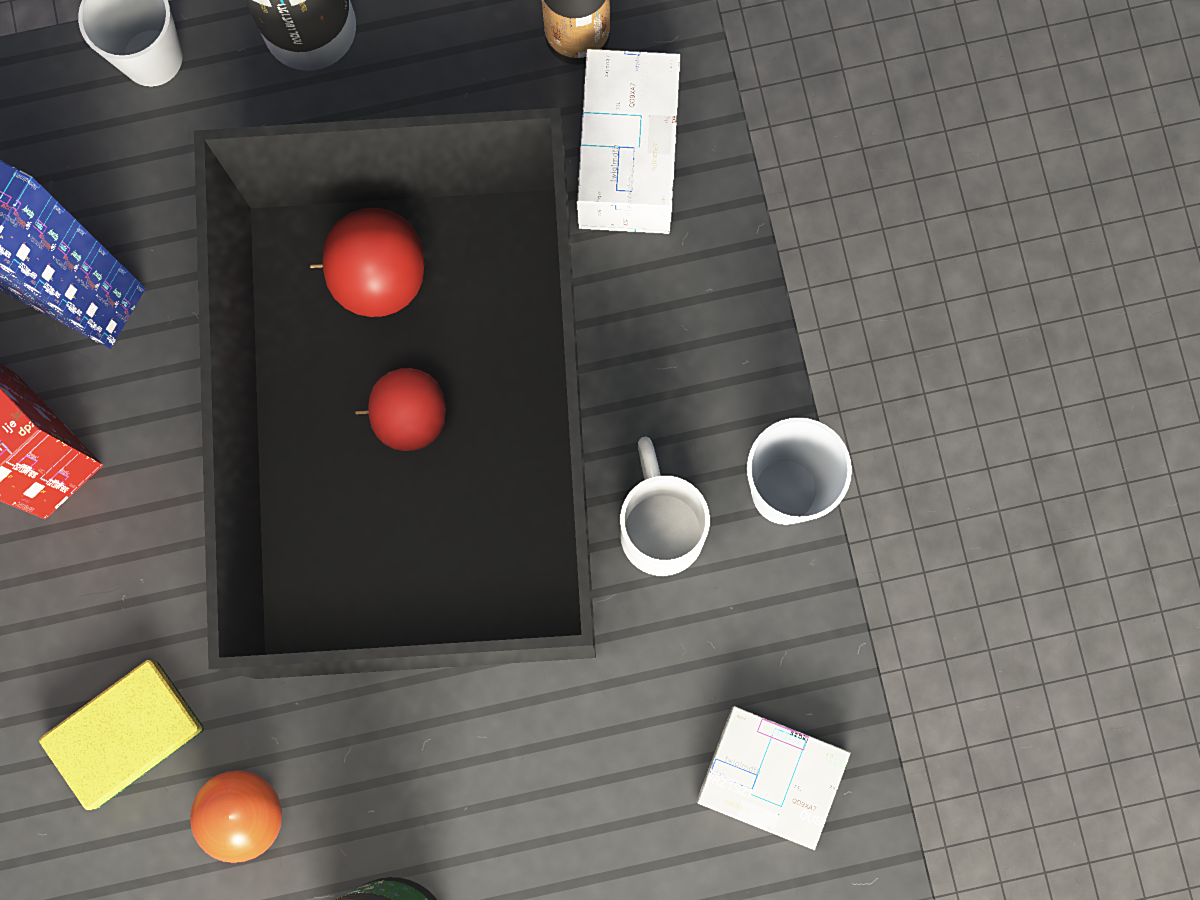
farther one between the sponge at 121,734 and the point at 815,52 = point at 815,52
farther one between the point at 961,203 and the mug at 662,519 = point at 961,203
nearest pick (the point at 1026,131, the point at 47,222) = point at 47,222
depth reading for the box at 628,141 (m) = 1.40
